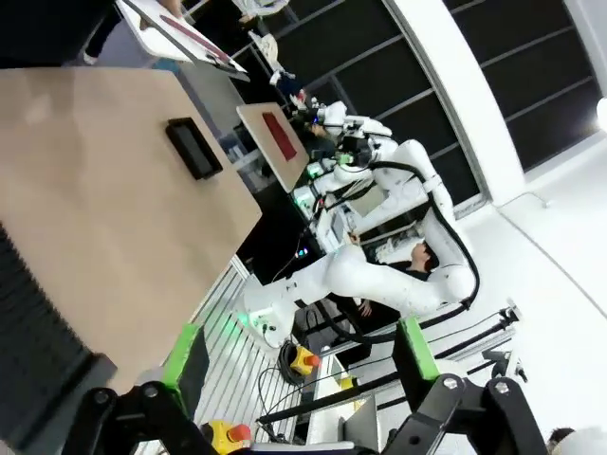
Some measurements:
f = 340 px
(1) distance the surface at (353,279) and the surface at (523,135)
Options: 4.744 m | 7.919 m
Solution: 4.744 m
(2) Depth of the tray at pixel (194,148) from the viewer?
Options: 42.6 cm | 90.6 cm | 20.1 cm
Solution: 90.6 cm
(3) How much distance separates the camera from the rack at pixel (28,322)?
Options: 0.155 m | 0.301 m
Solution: 0.301 m
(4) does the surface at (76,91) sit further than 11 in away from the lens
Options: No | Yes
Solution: Yes
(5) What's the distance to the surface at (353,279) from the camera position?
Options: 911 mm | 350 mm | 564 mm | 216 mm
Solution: 911 mm
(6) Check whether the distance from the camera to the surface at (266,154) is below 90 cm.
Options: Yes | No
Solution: No
